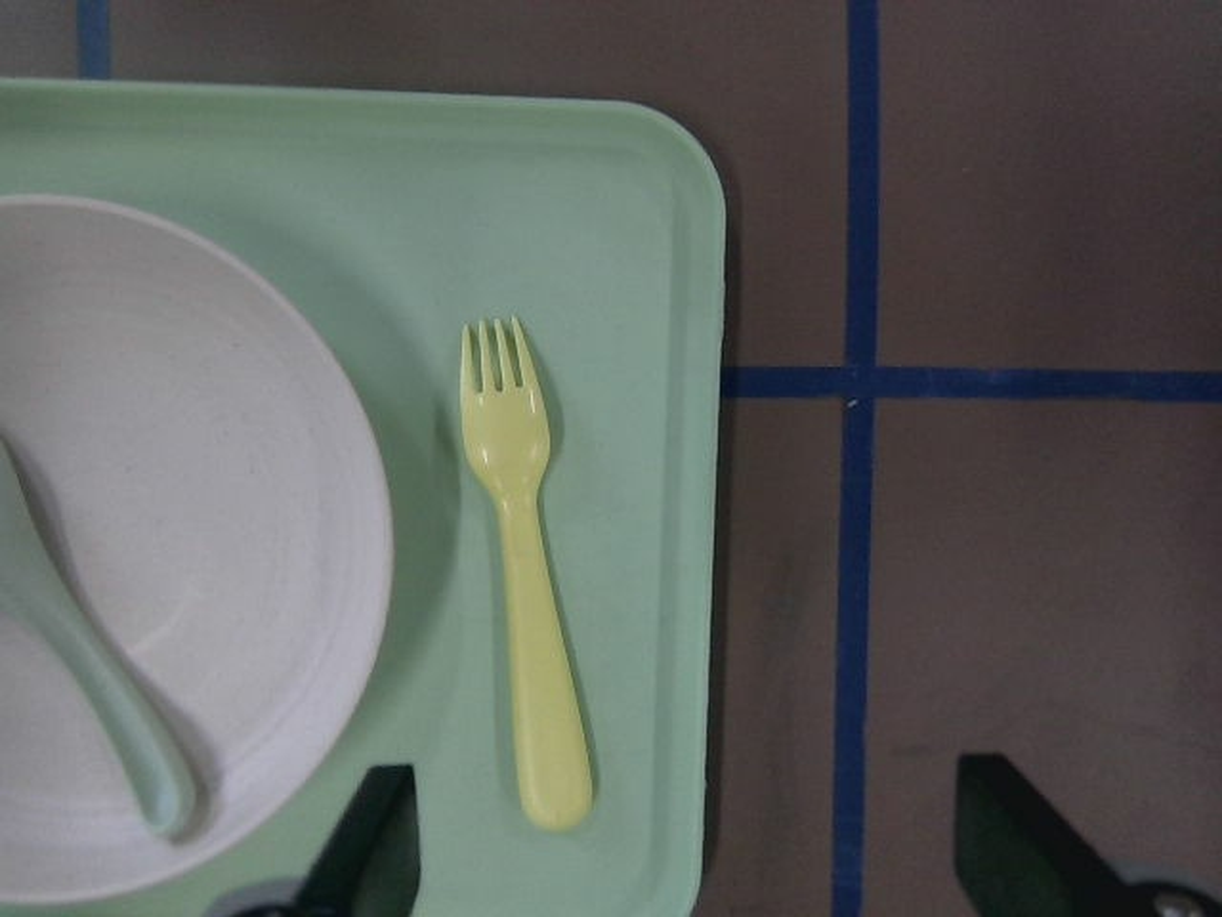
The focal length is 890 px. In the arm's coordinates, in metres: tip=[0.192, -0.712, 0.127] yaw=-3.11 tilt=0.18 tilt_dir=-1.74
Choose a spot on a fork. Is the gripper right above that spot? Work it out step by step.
Fork: pixel (506, 438)
Where the gripper would land: (643, 673)
Error right in the image ~ -0.040 m
Error up in the image ~ 0.072 m
Image right, in the arm's axes = (cos(yaw), sin(yaw)) = (cos(-3.11), sin(-3.11)) = (-1.000, -0.032)
Image up, in the arm's axes = (-sin(yaw), cos(yaw)) = (0.032, -1.000)
Move = error right * image right + error up * image up = -0.040 * (-1.000, -0.032) + 0.072 * (0.032, -1.000) = (0.042, -0.071) m
Goal = tip + move = (0.192, -0.712) + (0.042, -0.071) = (0.234, -0.783) m
Distance to move = sqrt(0.042**2 + (-0.071)**2) = 0.082 m
Lined up (within 0.02 m)? 0.082 >= 0.02, so no
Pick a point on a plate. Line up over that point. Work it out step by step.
Plate: pixel (188, 434)
Where the gripper would land: (643, 673)
Error right in the image ~ -0.140 m
Error up in the image ~ 0.076 m
Image right, in the arm's axes = (cos(yaw), sin(yaw)) = (cos(-3.11), sin(-3.11)) = (-1.000, -0.032)
Image up, in the arm's axes = (-sin(yaw), cos(yaw)) = (0.032, -1.000)
Move = error right * image right + error up * image up = -0.140 * (-1.000, -0.032) + 0.076 * (0.032, -1.000) = (0.142, -0.072) m
Goal = tip + move = (0.192, -0.712) + (0.142, -0.072) = (0.334, -0.784) m
Distance to move = sqrt(0.142**2 + (-0.072)**2) = 0.159 m
Lined up before the move (within 0.02 m)? 0.159 >= 0.02, so no
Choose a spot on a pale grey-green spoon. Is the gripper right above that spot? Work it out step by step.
Pale grey-green spoon: pixel (35, 597)
Where the gripper would land: (643, 673)
Error right in the image ~ -0.186 m
Error up in the image ~ 0.027 m
Image right, in the arm's axes = (cos(yaw), sin(yaw)) = (cos(-3.11), sin(-3.11)) = (-1.000, -0.032)
Image up, in the arm's axes = (-sin(yaw), cos(yaw)) = (0.032, -1.000)
Move = error right * image right + error up * image up = -0.186 * (-1.000, -0.032) + 0.027 * (0.032, -1.000) = (0.187, -0.021) m
Goal = tip + move = (0.192, -0.712) + (0.187, -0.021) = (0.379, -0.733) m
Distance to move = sqrt(0.187**2 + (-0.021)**2) = 0.188 m
Lined up (within 0.02 m)? 0.188 >= 0.02, so no
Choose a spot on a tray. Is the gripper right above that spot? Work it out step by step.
Tray: pixel (409, 218)
Where the gripper would land: (643, 673)
Error right in the image ~ -0.070 m
Error up in the image ~ 0.142 m
Image right, in the arm's axes = (cos(yaw), sin(yaw)) = (cos(-3.11), sin(-3.11)) = (-1.000, -0.032)
Image up, in the arm's axes = (-sin(yaw), cos(yaw)) = (0.032, -1.000)
Move = error right * image right + error up * image up = -0.070 * (-1.000, -0.032) + 0.142 * (0.032, -1.000) = (0.075, -0.140) m
Goal = tip + move = (0.192, -0.712) + (0.075, -0.140) = (0.267, -0.852) m
Distance to move = sqrt(0.075**2 + (-0.140)**2) = 0.159 m
Lined up (within 0.02 m)? 0.159 >= 0.02, so no
